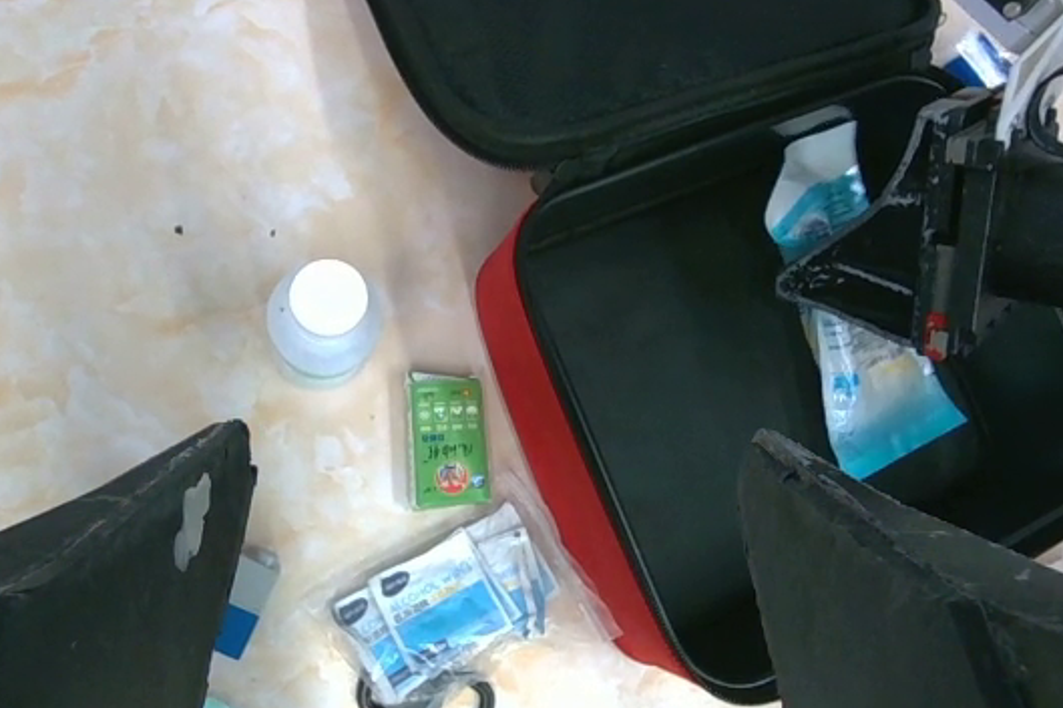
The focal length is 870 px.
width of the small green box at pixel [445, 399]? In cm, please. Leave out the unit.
3.4
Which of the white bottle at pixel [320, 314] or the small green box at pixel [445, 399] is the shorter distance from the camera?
white bottle
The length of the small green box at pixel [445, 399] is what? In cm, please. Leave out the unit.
5.9
